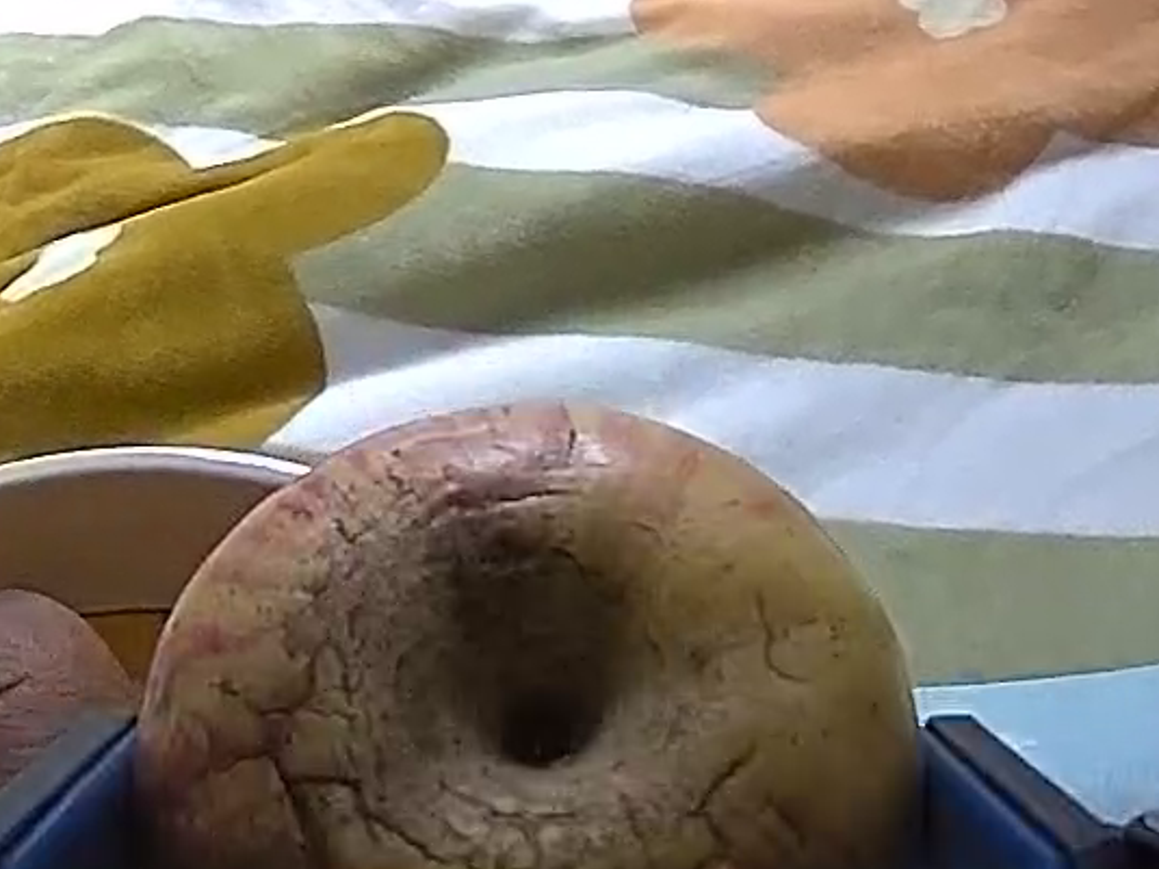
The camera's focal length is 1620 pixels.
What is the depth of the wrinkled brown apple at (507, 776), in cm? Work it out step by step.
Actual span: about 6.0 cm
Edge pixels: (137, 776), (917, 776)
Span in pixels = 917 - 137 = 780 px
Depth = focal length * actual span / span in pixels = 1620 * 6.0 / 780 = 12.5 cm
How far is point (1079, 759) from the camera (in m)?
0.282
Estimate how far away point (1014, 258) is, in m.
0.610
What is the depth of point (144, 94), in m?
0.735
